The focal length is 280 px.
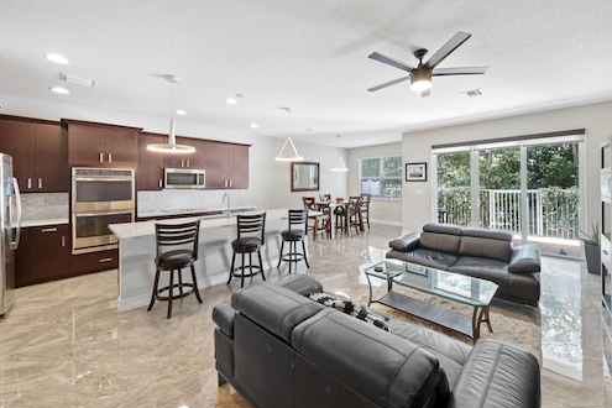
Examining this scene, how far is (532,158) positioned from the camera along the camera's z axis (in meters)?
4.70

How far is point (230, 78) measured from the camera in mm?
3434

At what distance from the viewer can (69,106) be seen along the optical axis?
4816mm

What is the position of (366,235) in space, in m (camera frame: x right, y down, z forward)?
(1.60, 0.76, 7.09)

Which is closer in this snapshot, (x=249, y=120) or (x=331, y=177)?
(x=249, y=120)

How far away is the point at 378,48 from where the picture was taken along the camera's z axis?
98.1 inches

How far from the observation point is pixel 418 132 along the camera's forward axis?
6.40 meters

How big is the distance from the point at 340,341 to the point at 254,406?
87 cm

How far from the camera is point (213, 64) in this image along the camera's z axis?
3047mm

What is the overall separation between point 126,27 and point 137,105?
9.00 ft

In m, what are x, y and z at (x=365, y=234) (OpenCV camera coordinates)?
(1.60, 0.74, 7.25)

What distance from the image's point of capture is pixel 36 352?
2.68 meters

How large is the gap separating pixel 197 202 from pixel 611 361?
6413 mm

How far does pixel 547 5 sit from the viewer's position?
5.68 feet

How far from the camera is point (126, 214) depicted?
16.2ft

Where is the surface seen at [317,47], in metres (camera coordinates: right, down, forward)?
(0.12, -1.47, 2.54)

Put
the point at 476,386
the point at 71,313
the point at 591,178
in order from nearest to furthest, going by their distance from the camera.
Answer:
the point at 476,386, the point at 71,313, the point at 591,178

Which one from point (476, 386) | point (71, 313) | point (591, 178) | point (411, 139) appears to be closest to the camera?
point (476, 386)

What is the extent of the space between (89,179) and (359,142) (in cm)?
649

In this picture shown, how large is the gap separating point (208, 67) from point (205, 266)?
2530 millimetres

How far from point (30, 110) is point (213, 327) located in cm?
444

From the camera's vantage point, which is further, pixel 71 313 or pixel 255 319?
pixel 71 313

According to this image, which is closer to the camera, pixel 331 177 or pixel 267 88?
pixel 267 88
